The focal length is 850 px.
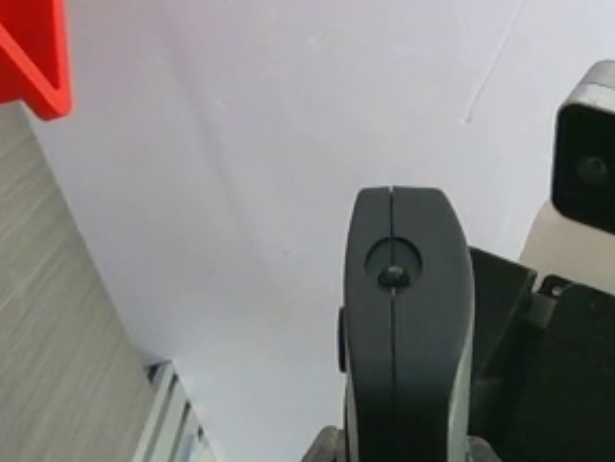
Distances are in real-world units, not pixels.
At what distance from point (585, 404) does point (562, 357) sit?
0.55 inches

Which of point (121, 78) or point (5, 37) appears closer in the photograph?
point (5, 37)

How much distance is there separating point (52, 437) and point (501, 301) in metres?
0.377

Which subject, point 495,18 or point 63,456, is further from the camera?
point 495,18

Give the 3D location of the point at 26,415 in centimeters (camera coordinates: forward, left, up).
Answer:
(49.6, 15.8, -10.6)

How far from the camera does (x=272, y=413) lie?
795 millimetres

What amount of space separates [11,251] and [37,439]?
11.9cm

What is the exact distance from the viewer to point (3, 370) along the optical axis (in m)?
0.490

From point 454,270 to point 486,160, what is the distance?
62.8 cm

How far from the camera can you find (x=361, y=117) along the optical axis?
0.694 metres

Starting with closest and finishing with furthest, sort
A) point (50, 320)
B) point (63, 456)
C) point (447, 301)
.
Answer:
point (447, 301) → point (63, 456) → point (50, 320)

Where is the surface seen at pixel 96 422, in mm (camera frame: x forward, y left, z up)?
(580, 141, -129)

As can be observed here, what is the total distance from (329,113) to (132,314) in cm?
24.7

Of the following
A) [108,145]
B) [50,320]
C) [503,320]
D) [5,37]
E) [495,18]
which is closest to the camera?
[503,320]

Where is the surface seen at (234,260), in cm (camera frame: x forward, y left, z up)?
(74.2, 6.1, -2.6)

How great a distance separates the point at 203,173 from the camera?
0.716 m

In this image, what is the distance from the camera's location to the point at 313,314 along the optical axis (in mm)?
758

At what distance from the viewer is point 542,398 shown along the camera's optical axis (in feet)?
0.707

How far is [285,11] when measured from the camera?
0.670 meters

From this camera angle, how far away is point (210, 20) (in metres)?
0.675

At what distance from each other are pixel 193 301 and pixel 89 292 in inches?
5.02

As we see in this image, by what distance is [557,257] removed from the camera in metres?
0.241

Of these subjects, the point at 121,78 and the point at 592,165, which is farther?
the point at 121,78
